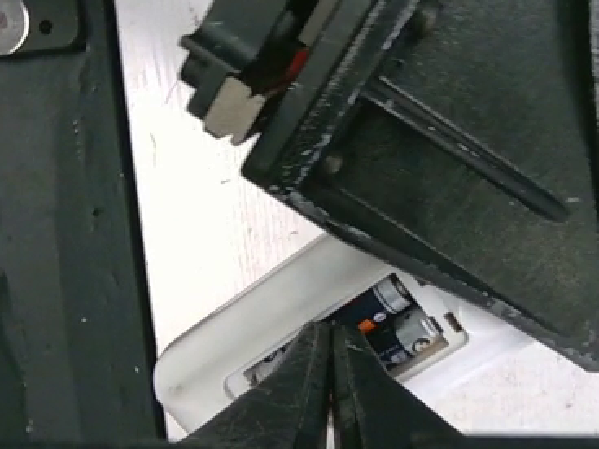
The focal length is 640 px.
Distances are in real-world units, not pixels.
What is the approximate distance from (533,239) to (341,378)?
0.150ft

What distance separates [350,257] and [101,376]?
0.213m

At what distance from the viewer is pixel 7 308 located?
31.5 centimetres

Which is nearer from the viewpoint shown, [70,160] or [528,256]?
[528,256]

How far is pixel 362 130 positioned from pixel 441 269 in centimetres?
3.0

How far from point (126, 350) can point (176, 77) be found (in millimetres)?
132

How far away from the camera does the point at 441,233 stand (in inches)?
4.79

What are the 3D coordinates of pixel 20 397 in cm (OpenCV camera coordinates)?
(-13.6, 8.5, 31.7)

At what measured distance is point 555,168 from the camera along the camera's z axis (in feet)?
0.381

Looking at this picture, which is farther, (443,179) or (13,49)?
(13,49)

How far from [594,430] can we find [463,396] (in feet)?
0.215

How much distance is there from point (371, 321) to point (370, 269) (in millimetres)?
13

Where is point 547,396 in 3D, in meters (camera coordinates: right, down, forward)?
(0.118, 0.082, 0.294)

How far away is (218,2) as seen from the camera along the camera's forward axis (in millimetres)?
102

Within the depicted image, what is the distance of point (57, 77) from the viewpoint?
0.307 meters

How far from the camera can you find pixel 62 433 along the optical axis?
316 mm

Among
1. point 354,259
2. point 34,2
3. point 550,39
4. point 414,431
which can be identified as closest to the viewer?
point 414,431

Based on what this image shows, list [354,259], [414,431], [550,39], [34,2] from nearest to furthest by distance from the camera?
[414,431] < [550,39] < [354,259] < [34,2]

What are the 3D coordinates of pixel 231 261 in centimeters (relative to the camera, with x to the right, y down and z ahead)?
(-3.1, 1.8, 30.5)

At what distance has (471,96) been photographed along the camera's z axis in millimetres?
113

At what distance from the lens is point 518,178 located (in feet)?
0.384

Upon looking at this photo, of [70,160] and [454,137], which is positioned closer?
[454,137]

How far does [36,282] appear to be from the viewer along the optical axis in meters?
0.313
